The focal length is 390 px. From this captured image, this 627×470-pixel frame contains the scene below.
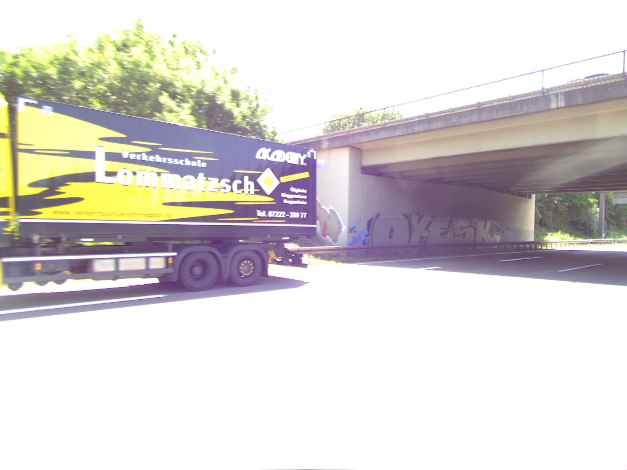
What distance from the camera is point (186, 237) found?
31.9 feet

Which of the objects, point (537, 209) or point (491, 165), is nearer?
point (491, 165)

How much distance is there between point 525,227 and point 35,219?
40.4 meters

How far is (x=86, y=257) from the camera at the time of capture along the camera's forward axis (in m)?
8.02

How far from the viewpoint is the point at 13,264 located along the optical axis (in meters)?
7.76

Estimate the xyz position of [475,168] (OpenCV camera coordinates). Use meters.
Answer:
(10.98, -4.34, 26.50)

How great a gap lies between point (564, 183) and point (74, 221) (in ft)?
118

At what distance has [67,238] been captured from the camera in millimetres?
8425

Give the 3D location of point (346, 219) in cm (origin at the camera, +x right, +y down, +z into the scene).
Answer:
(189, -84, 2245)

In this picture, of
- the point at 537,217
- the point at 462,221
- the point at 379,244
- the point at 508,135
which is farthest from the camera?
the point at 537,217

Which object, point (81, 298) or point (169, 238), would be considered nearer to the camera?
point (81, 298)

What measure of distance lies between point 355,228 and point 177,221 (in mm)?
14651

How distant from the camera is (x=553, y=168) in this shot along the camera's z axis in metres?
25.6

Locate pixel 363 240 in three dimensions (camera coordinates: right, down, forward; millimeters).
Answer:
(3002, 324, 23240)

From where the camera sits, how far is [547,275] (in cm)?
1283

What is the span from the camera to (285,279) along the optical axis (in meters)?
11.8

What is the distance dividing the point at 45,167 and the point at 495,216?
33838 mm

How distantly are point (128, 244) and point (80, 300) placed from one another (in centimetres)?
153

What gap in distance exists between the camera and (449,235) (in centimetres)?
2946

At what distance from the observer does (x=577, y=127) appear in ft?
50.2

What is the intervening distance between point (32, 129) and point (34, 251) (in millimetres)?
3254

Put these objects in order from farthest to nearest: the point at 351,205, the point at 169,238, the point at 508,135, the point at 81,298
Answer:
the point at 351,205 → the point at 508,135 → the point at 169,238 → the point at 81,298

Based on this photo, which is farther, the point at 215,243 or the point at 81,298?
the point at 215,243
